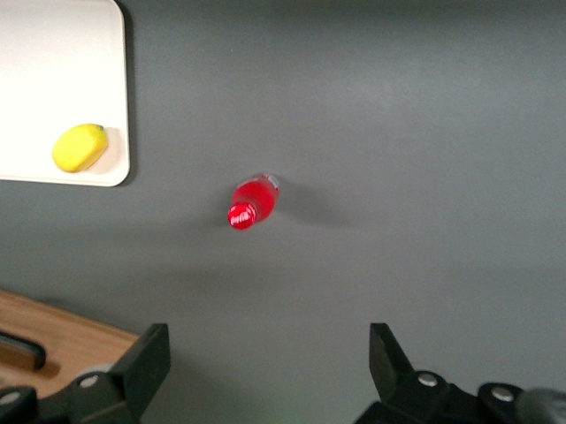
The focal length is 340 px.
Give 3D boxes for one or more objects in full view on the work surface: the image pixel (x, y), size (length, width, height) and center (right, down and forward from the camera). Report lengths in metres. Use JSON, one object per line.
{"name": "red bottle", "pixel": [252, 201], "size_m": [0.043, 0.040, 0.183], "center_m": [-0.029, -0.023, 0.424]}

